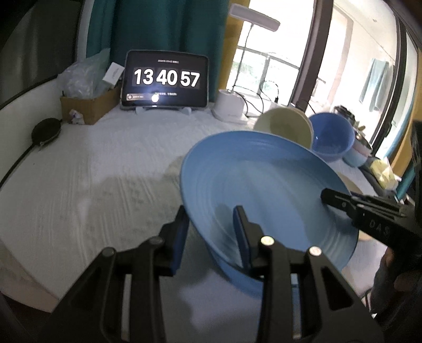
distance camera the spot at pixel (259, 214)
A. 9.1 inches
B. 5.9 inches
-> B.
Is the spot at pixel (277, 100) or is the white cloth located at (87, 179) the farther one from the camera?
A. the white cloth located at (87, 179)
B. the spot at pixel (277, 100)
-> B.
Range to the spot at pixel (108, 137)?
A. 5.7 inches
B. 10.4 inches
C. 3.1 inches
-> B.
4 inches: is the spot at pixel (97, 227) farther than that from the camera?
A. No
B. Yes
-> B.
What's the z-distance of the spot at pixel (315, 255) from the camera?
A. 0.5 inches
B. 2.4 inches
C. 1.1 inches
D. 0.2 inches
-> B.
